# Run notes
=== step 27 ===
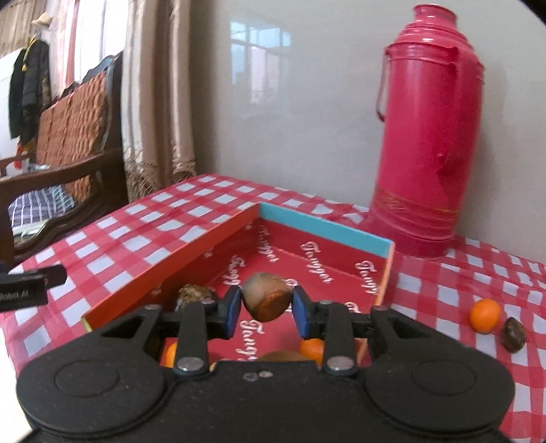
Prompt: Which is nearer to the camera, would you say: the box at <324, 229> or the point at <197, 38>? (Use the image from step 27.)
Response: The box at <324, 229>

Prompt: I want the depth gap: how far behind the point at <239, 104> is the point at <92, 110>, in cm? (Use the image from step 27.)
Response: 8.8 cm

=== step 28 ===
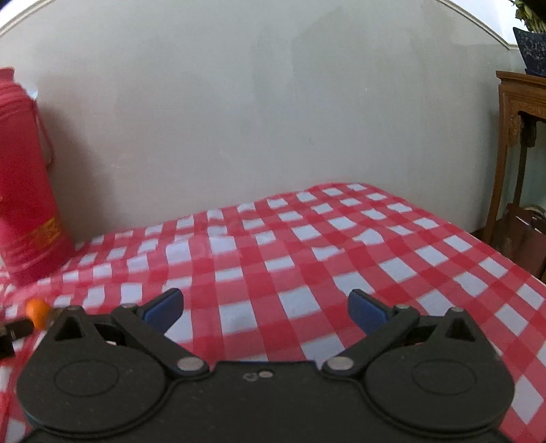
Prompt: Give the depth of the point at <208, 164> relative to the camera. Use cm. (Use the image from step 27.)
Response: 67.8 cm

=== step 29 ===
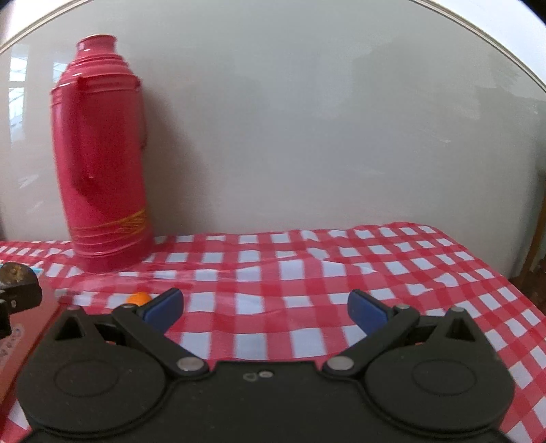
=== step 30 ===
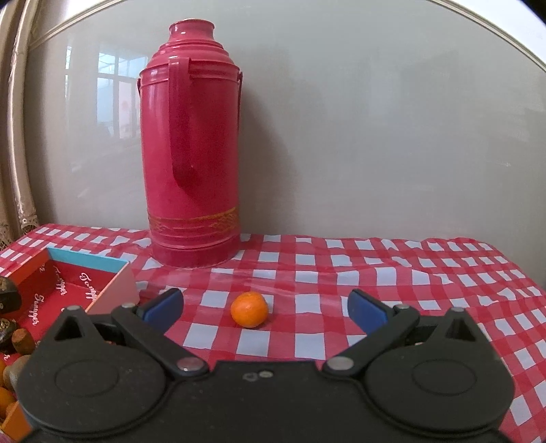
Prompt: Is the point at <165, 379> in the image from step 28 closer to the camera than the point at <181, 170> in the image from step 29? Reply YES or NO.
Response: YES

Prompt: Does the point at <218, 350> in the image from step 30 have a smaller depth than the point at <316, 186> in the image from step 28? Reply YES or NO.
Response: YES

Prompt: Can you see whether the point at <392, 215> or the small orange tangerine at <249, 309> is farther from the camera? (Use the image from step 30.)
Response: The point at <392, 215>

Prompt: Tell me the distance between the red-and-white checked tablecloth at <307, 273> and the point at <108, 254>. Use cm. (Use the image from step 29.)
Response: 29.1 cm

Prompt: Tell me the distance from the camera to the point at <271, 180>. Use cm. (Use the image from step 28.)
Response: 48.0 cm

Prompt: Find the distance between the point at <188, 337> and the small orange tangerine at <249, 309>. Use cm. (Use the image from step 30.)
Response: 7.3 cm

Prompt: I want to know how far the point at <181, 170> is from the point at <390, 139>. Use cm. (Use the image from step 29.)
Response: 41.5 cm

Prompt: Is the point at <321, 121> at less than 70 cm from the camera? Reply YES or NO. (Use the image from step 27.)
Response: YES

